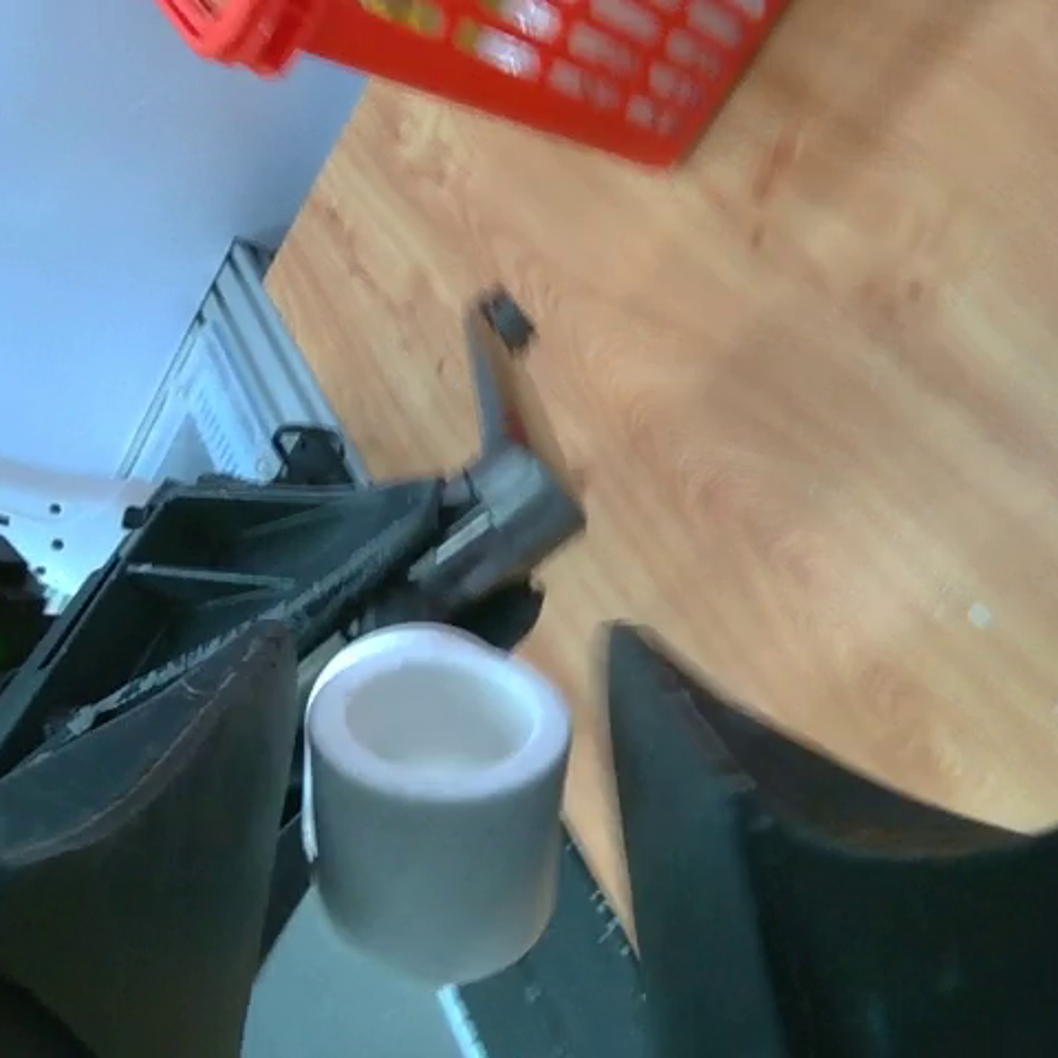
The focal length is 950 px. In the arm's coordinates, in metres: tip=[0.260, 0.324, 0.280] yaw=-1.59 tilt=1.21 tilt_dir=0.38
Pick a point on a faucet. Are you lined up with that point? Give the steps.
Faucet: at (508, 514)
Going straight down, the gripper lands at: (998, 657)
Gap right in the picture ≈ -0.016 m
Gap up in the picture ≈ 0.026 m
Picture right, in the arm's axes = (cos(yaw), sin(yaw)) = (cos(-1.59), sin(-1.59)) = (-0.019, -1.000)
Picture up, in the arm's axes = (-sin(yaw), cos(yaw)) = (1.000, -0.019)
Move = gap right × picture right + gap up × picture up = -0.016 × (-0.019, -1.000) + 0.026 × (1.000, -0.019) = (0.026, 0.016) m
Goal = tip + move = (0.260, 0.324) + (0.026, 0.016) = (0.286, 0.340) m
Length of the move = √(0.026² + 0.016²) = 0.031 m
Lined up (within 0.02 m)? 0.031 ≥ 0.02, so no
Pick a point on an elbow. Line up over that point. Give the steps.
Elbow: at (435, 796)
Going straight down, the gripper lands at: (998, 657)
Gap right in the picture ≈ 0.012 m, ignoring height (the point only appears left of the landing spot because of the viewpoint)
Gap up in the picture ≈ -0.024 m
Picture right, in the arm's axes = (cos(yaw), sin(yaw)) = (cos(-1.59), sin(-1.59)) = (-0.019, -1.000)
Picture up, in the arm's axes = (-sin(yaw), cos(yaw)) = (1.000, -0.019)
Move = gap right × picture right + gap up × picture up = 0.012 × (-0.019, -1.000) + (-0.024) × (1.000, -0.019) = (-0.024, -0.012) m
Goal = tip + move = (0.260, 0.324) + (-0.024, -0.012) = (0.236, 0.312) m
Length of the move = √((-0.024)² + (-0.012)²) = 0.027 m
Lined up before the move (within 0.02 m)? 0.027 ≥ 0.02, so no
